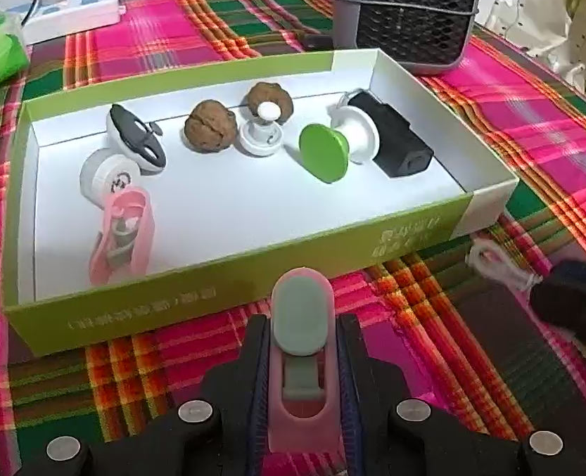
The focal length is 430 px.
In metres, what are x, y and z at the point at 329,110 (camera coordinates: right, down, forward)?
(0.024, -0.086, 0.281)

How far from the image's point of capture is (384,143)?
23.9cm

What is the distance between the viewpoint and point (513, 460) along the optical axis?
2.63 inches

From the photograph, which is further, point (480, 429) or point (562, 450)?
point (480, 429)

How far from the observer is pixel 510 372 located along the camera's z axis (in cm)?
16.9

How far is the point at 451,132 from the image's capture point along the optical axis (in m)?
0.24

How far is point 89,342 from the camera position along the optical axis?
15.6cm

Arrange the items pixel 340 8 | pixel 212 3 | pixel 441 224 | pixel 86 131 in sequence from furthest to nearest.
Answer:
pixel 212 3 → pixel 340 8 → pixel 86 131 → pixel 441 224

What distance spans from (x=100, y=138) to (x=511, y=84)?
358 mm

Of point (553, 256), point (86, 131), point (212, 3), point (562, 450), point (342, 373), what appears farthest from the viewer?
point (212, 3)

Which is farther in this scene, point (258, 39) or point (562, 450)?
point (258, 39)

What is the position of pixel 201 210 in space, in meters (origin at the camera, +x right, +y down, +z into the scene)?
(-0.046, -0.013, 0.212)

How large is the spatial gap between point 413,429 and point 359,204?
16.2 centimetres

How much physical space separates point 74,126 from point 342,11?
0.21 meters

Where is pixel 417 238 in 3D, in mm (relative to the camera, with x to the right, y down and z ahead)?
(58, 0, 196)

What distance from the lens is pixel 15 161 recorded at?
17.7cm

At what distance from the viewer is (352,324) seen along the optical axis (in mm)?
111

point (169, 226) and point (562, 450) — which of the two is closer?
point (562, 450)

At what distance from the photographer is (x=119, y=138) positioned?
0.645 feet

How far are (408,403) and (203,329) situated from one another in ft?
0.35

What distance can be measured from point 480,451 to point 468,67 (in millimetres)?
388

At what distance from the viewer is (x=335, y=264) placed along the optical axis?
0.599 feet

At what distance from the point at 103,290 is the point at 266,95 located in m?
0.16
